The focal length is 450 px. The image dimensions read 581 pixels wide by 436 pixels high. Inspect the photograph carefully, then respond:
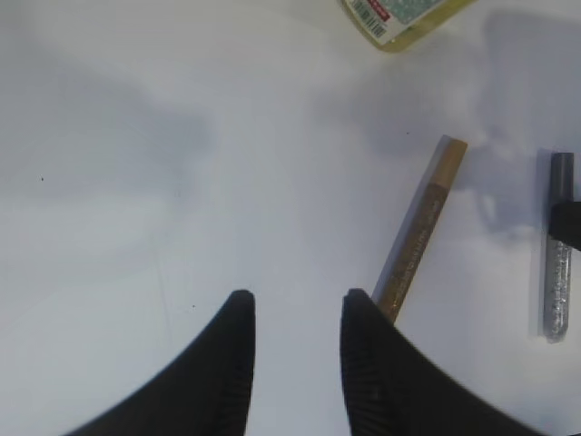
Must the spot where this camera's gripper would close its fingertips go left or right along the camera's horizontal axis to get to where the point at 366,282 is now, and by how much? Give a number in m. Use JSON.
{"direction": "right", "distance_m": 0.047}

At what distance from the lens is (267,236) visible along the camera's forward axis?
27.9 centimetres

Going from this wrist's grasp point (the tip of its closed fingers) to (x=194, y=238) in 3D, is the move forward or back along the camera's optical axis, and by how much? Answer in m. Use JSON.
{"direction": "forward", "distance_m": 0.152}

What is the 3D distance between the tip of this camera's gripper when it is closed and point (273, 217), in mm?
161

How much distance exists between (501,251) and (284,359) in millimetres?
163

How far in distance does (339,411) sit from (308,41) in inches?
9.31

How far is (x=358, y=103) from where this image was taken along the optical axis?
28.5 centimetres

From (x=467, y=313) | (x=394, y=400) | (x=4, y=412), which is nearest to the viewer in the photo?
(x=394, y=400)

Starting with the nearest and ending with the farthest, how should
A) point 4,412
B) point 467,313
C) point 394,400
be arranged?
point 394,400 < point 4,412 < point 467,313

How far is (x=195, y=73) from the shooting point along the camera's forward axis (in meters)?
0.27

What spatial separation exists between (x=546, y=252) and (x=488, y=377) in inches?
3.75

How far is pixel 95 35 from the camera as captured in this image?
25.7 centimetres

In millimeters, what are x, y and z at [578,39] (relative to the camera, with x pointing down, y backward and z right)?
(-111, -306, 196)

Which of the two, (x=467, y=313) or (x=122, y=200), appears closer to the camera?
(x=122, y=200)

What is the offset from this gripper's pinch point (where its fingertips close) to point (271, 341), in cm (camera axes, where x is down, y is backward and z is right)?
(5.6, -16.3, -1.4)

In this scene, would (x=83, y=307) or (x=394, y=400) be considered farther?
(x=83, y=307)

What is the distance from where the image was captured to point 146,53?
0.26m

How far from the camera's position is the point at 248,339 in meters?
0.10

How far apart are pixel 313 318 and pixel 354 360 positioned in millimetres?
190

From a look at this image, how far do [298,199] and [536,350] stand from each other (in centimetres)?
20.1

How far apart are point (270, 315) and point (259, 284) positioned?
0.02 m

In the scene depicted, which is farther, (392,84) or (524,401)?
(524,401)

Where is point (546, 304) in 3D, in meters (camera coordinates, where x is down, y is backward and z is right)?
(0.071, -0.313, 0.178)

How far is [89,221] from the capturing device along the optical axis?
262 mm

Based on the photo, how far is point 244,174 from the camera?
275mm

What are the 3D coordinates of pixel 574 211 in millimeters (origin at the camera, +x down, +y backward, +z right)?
(5, -285, 179)

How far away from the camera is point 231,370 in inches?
3.30
